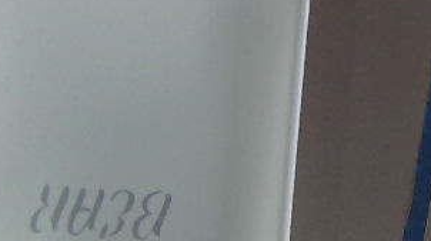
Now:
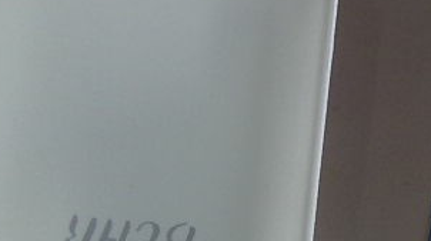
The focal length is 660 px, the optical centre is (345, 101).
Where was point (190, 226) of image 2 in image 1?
[166, 193]
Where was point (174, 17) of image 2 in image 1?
out of view
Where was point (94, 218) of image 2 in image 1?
[67, 187]
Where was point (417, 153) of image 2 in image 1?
[399, 115]
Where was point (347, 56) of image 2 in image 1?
[325, 16]
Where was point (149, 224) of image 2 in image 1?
[123, 192]
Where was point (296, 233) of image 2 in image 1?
[275, 199]
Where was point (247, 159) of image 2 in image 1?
[223, 123]
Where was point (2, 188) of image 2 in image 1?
out of view
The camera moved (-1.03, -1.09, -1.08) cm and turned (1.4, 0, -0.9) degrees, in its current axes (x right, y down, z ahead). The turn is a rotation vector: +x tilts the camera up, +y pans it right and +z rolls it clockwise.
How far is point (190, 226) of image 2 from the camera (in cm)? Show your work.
Match in image 1: (166, 193)
Lens distortion: small
Without the rotation = (166, 193) rotated by (-1.4, 0, 0.9) degrees = (164, 207)
Shift in x = 164 - 190 = -26 px
Pixels from centre = 164 - 345 = -181 px
Depth = (focal length * move right - pixels from centre * move ahead) / shift = (660 * (-1.03) - (-181) * (-1.08)) / (-26) = (-679.8 - 195.48) / (-26) = -875.28 / (-26) = 33.7 cm
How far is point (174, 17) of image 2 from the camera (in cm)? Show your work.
Match in image 1: out of view, so can't triangulate
Estimated depth: about 32.4 cm
